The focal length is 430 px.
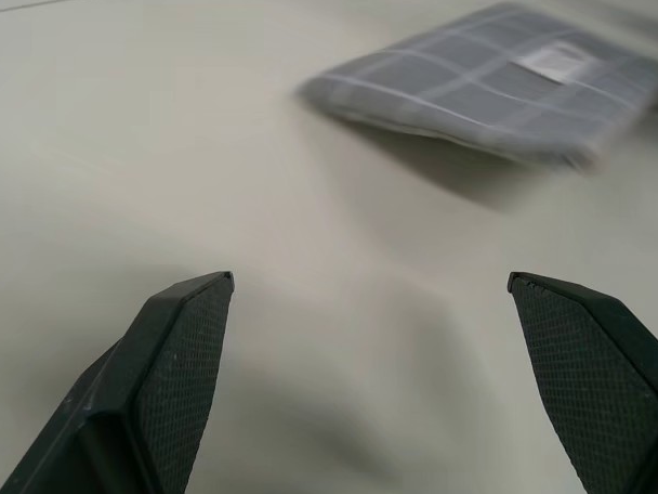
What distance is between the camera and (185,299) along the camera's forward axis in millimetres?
76

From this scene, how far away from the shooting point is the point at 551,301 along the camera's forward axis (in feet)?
0.277

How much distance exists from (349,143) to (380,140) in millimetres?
16

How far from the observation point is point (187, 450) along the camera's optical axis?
0.072m

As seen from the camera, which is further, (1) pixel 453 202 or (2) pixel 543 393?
(1) pixel 453 202

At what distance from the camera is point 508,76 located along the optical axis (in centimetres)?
21.5

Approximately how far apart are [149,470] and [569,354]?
7.3 centimetres

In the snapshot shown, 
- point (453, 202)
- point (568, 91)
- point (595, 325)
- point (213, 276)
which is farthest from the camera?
point (568, 91)

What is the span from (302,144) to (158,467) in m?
0.133

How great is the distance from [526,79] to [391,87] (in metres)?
0.082

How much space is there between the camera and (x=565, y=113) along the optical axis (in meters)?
0.195

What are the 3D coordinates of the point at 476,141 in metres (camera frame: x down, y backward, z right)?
(-0.042, -0.170, 0.059)

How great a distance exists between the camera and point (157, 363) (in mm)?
63

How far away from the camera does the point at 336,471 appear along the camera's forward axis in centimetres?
9.3

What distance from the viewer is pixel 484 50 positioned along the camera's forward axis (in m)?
0.235

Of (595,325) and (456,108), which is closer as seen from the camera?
(595,325)

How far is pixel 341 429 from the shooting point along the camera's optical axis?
3.94 inches

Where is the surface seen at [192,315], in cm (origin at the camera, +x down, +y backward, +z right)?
(1.2, -7.6, -2.4)

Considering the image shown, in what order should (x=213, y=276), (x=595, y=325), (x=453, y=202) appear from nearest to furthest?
(x=595, y=325) < (x=213, y=276) < (x=453, y=202)

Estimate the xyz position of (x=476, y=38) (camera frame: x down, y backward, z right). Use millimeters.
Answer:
(-121, -245, 86)

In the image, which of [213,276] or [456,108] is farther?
[456,108]

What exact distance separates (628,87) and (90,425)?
292 millimetres
